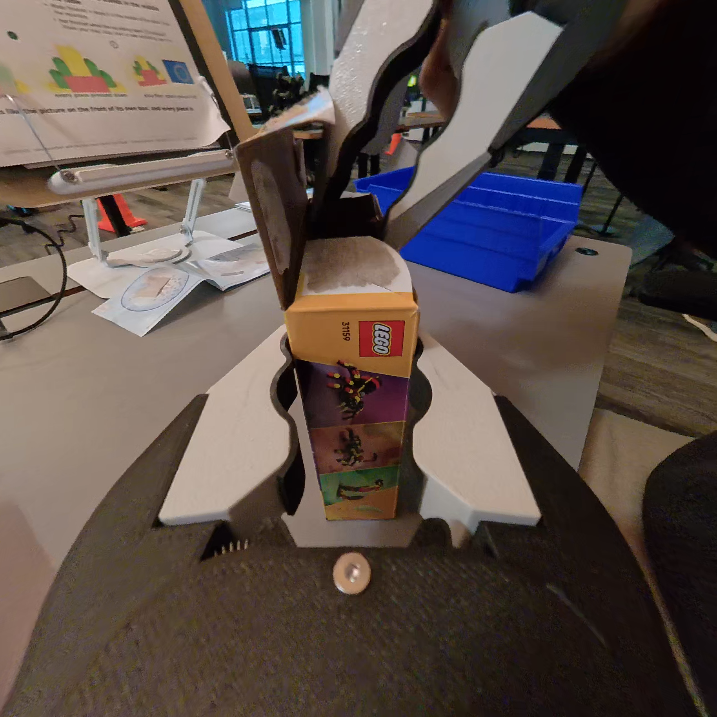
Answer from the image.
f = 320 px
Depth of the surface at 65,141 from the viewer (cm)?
Roughly 31.3 cm.
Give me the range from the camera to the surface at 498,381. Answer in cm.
Roughly 29.8 cm.
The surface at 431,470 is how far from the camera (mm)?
Roughly 71 mm.
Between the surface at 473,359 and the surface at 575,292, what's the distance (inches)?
Roughly 9.0 in.
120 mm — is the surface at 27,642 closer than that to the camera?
No.
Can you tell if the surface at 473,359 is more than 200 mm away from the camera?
Yes.
